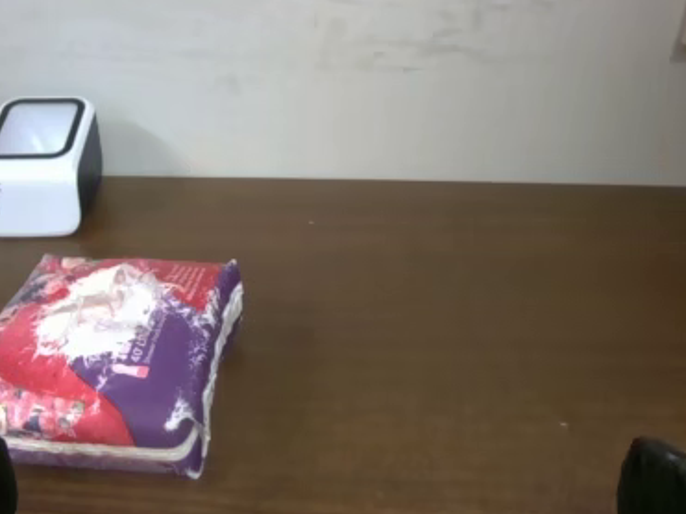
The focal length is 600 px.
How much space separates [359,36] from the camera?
21.65 inches

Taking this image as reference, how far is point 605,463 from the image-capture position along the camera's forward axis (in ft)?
1.040

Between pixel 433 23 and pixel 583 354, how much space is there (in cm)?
32.1

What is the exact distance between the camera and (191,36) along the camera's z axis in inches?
21.52

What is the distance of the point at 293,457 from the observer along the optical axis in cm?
31.0

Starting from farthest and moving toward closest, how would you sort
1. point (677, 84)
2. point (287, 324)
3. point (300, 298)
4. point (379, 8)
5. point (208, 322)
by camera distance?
point (677, 84), point (379, 8), point (300, 298), point (287, 324), point (208, 322)

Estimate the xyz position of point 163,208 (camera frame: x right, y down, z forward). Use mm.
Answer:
(-170, -46, 557)

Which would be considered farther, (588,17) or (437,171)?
(437,171)

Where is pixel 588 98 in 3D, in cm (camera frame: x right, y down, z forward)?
(23.4, -15.2, 58.5)

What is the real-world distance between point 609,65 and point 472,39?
131mm

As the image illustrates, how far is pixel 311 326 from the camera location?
1.339 feet

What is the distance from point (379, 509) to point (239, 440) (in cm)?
8.2

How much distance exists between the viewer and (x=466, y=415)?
342mm

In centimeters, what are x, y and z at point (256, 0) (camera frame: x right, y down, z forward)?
(-7.9, -23.1, 53.2)

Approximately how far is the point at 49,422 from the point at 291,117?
1.304 ft

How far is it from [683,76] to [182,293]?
0.512 meters

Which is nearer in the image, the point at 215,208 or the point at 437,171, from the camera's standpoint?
the point at 215,208

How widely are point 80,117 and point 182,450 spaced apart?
36.7cm

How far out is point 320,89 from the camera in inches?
22.65

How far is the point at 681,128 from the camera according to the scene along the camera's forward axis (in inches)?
23.72

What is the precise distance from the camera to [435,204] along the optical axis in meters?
0.580

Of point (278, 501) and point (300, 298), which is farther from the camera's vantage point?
point (300, 298)

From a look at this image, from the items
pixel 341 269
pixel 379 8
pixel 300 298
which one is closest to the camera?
pixel 300 298
